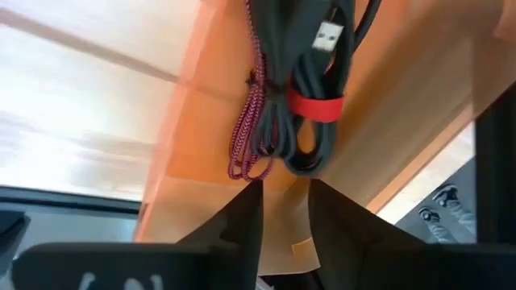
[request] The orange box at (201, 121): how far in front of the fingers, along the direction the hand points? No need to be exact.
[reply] 7 centimetres.
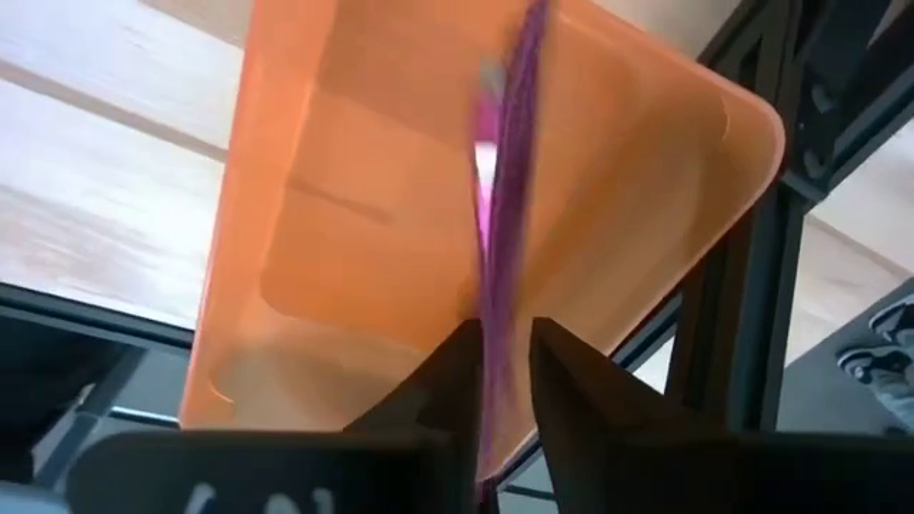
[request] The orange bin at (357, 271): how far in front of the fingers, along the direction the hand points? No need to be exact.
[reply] 11 centimetres.
